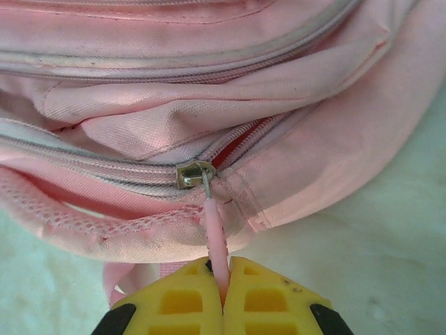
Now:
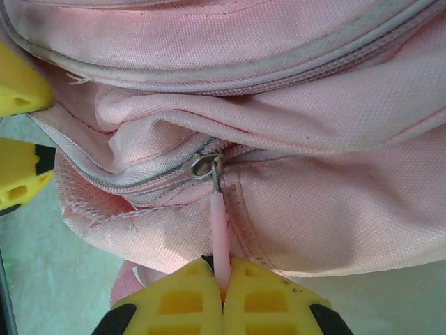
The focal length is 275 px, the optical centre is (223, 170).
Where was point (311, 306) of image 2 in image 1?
on the gripper
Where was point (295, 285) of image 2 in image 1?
on the gripper
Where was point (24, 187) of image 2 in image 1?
out of view
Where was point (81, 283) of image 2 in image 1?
out of view
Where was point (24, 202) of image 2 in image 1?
out of view
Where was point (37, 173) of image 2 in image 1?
out of view
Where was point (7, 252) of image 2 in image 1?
out of view
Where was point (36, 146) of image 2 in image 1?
out of view
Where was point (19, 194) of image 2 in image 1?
out of view
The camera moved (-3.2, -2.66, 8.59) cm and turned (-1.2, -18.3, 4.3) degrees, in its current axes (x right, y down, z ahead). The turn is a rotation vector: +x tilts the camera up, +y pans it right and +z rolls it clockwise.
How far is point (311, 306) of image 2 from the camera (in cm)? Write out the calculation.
In image 1: it moves with the camera, so can't triangulate
Depth by eye: about 6.2 cm
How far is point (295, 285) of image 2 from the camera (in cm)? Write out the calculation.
In image 1: it moves with the camera, so can't triangulate
Depth by eye: about 7.2 cm
